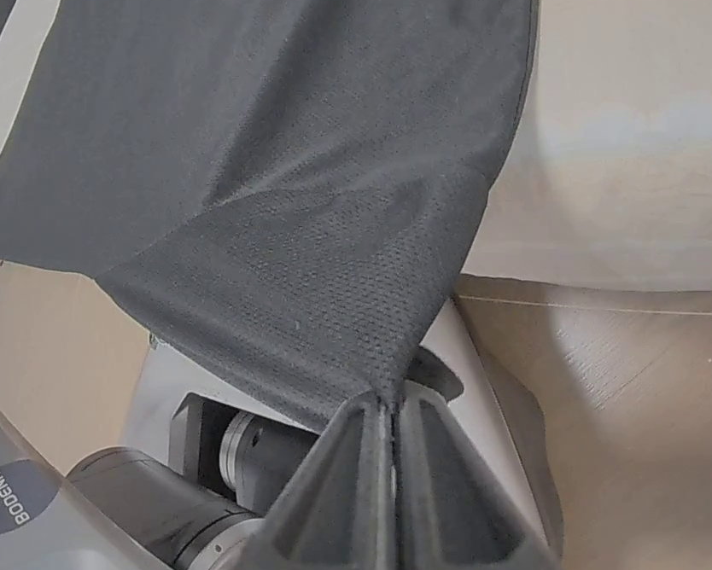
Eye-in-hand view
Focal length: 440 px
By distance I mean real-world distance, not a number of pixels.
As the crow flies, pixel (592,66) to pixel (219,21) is 0.223 m.
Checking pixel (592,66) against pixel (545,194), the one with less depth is pixel (592,66).
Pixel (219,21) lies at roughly 0.240 m from the camera.
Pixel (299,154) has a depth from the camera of 0.186 m.
